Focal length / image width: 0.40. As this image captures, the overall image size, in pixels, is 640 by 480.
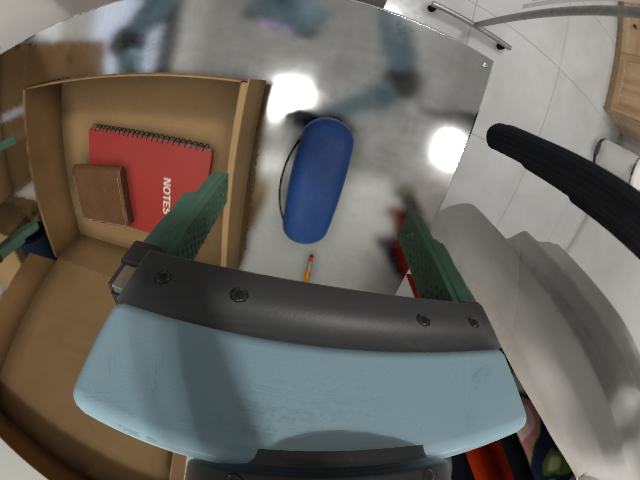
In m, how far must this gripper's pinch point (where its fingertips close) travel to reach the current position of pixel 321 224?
0.151

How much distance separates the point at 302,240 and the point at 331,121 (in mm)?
146

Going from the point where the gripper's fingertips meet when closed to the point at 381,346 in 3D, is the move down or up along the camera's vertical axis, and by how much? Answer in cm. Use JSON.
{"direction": "down", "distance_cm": 4.6}

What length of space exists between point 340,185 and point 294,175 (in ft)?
0.171

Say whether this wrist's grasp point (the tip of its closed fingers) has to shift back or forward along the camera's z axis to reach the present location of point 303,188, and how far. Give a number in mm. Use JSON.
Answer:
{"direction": "forward", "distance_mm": 120}

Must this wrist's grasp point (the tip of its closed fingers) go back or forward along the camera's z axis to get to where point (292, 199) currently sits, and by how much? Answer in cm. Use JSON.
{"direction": "forward", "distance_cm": 13.0}

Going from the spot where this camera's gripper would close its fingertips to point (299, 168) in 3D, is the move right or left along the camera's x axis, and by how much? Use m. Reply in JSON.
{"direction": "left", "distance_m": 0.021}

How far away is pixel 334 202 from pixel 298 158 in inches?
2.60

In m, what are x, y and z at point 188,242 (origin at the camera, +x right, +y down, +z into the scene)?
(-0.053, 0.001, 0.093)

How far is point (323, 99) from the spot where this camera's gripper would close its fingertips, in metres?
0.168

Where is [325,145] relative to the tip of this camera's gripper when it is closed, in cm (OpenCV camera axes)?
(0.6, -7.5, 9.4)

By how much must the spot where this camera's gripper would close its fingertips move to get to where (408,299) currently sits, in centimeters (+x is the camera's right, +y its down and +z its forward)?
(2.7, 3.9, -8.0)

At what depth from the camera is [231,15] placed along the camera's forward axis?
0.189m

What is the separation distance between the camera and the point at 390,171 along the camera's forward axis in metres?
0.301

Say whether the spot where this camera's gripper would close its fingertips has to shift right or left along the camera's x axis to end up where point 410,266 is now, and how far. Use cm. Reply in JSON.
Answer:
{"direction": "right", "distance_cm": 5.2}

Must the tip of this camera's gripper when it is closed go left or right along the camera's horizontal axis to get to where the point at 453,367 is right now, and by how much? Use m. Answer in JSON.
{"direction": "right", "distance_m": 0.035}

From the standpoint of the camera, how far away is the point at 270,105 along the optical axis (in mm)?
254

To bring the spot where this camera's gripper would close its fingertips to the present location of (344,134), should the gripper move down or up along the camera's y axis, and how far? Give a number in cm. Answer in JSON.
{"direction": "up", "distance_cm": 8.7}

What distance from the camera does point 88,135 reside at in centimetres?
24.4

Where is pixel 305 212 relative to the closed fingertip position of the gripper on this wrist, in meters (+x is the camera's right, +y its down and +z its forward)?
(-0.016, -0.010, 0.137)
